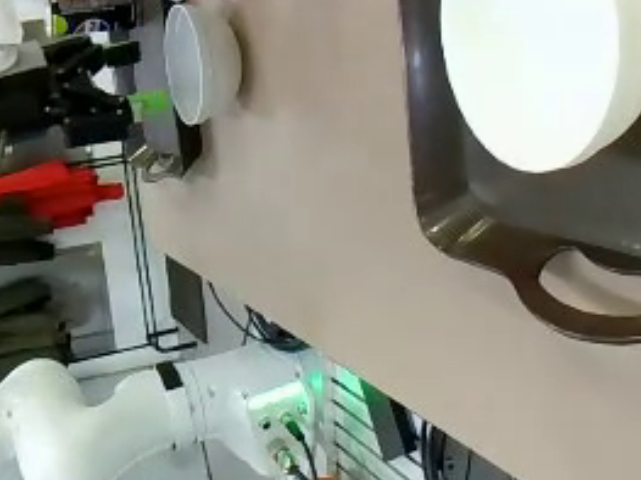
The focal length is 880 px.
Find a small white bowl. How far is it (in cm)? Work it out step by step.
Pixel: (198, 37)
Edge pixels: (202, 8), (202, 120)
Span in pixels = 120 - 8 = 112 px
Physical span ≈ 10.1 cm
Depth = focal length * physical span / span in pixels = 880 * 10.1 / 112 = 79.4 cm
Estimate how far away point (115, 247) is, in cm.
457.1
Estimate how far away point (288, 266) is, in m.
0.770
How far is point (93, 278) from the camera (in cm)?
457.8
